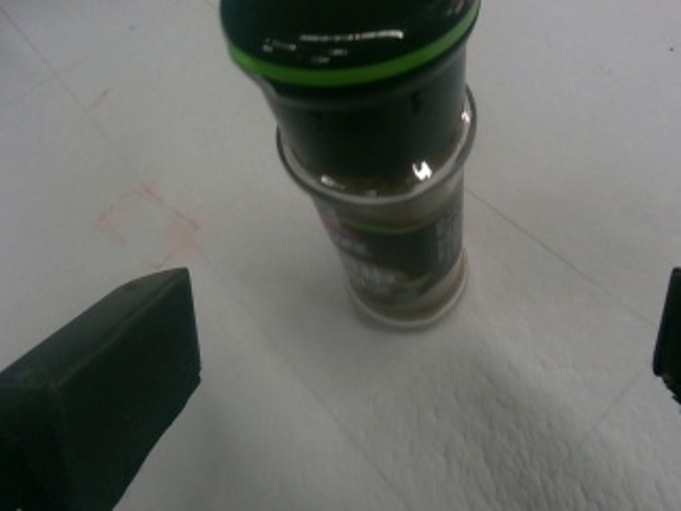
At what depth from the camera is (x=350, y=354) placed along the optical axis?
15.4 cm

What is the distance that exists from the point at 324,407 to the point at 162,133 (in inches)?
6.07

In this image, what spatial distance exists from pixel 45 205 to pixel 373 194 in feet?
0.622

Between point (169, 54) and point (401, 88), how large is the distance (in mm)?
231

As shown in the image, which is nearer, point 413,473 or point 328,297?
point 413,473

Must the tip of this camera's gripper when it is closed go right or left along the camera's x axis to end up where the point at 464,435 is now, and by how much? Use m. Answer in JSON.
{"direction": "right", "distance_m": 0.018}

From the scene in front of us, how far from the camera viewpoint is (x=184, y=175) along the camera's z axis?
0.210 metres

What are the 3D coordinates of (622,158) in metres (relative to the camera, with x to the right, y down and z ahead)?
(0.108, -0.037, 0.167)

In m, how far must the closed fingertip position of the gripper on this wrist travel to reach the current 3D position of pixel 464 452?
0.056

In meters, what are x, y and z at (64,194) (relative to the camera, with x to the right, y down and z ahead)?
(-0.124, -0.027, 0.219)

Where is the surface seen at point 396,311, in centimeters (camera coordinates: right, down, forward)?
(1.8, 1.7, 14.1)

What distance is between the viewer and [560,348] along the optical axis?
14.0 centimetres

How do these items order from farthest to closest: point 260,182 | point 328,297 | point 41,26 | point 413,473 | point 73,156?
point 41,26
point 73,156
point 260,182
point 328,297
point 413,473

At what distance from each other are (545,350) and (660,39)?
0.157 meters

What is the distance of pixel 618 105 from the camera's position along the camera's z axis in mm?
180

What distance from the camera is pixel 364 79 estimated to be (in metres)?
0.064

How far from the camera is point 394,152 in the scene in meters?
0.079

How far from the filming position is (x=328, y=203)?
9.5 cm

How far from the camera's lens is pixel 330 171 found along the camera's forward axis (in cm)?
8.5

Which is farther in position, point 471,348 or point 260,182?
point 260,182

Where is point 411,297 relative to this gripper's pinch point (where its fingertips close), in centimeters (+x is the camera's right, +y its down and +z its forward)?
(0.2, 0.3, 2.0)

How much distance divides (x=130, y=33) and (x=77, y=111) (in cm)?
6.1

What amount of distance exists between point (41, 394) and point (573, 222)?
0.159 meters

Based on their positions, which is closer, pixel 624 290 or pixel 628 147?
pixel 624 290

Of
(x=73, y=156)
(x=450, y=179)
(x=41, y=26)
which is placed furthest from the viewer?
(x=41, y=26)

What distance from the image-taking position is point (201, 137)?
22.0cm

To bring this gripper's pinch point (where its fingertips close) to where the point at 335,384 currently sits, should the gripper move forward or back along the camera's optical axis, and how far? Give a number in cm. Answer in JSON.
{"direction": "forward", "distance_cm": 3.9}
